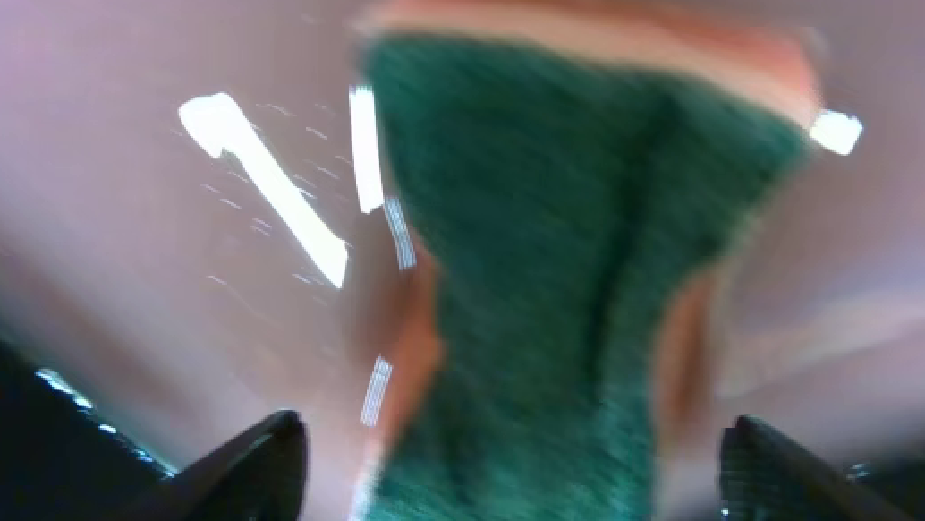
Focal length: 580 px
pre-approach gripper alignment for the sponge at (594, 117) (millimetres; use signs: + is right and down) ... [10, -56]
